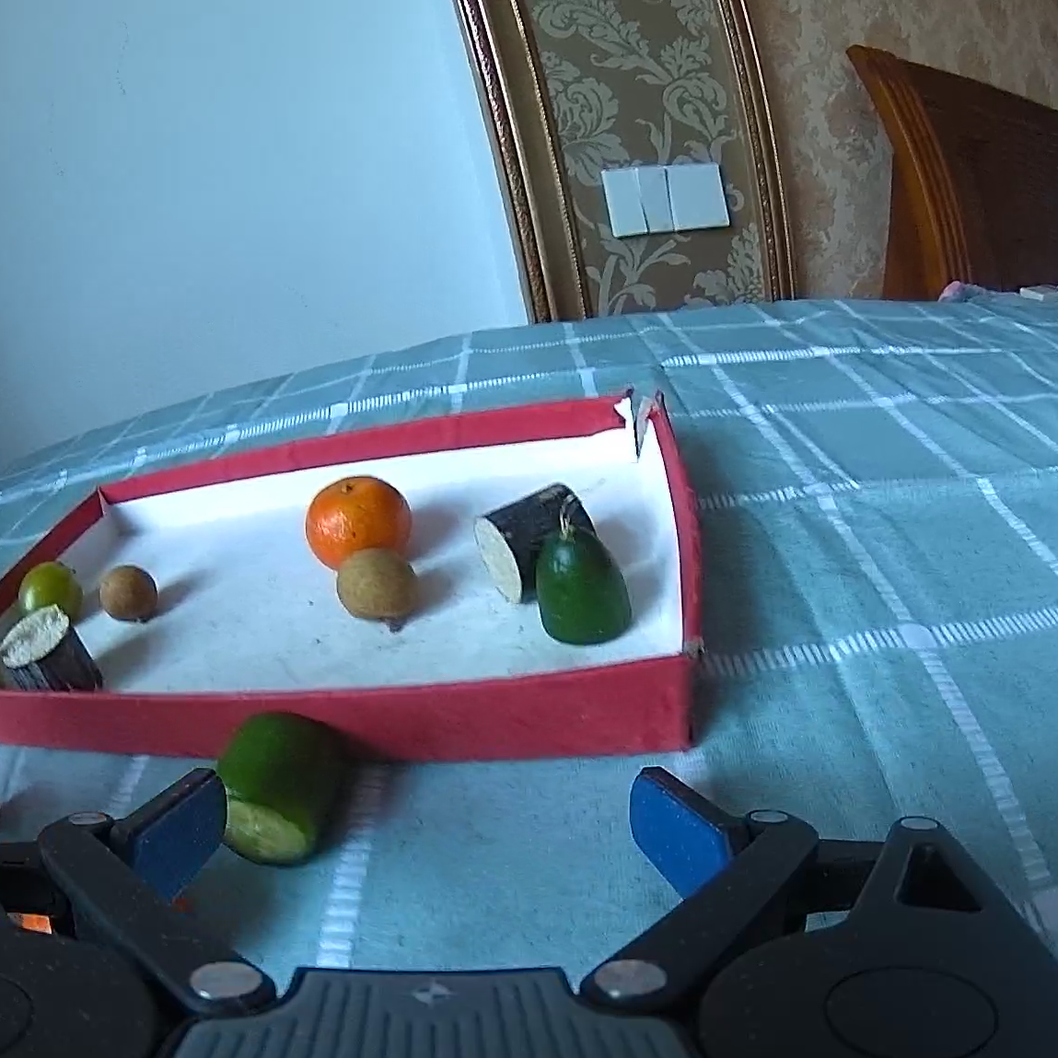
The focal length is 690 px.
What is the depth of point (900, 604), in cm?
19.8
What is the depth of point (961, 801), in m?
0.13
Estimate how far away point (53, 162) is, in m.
0.65
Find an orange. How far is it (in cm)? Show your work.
Pixel: (352, 516)
Edges: (305, 531), (408, 507)
Size in the image = sqrt((408 - 305)**2 + (531 - 507)**2) = 106 px
Actual size ~ 4.3 cm
Distance = focal length * actual size / size in the image = 690 * 4.3 / 106 = 28.0 cm
